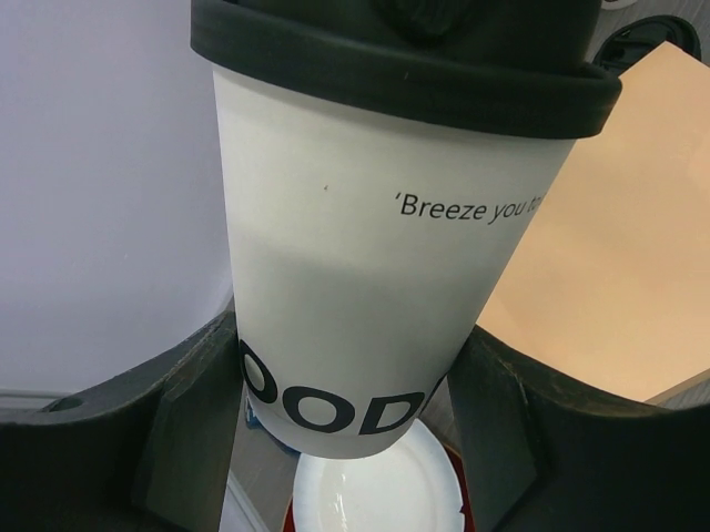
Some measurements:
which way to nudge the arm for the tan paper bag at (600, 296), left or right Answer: From what I can see, right.
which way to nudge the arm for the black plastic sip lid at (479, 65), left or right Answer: From what I can see, right.
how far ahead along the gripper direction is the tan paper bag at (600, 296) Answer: Looks like 99 mm.
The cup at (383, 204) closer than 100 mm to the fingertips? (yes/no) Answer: yes
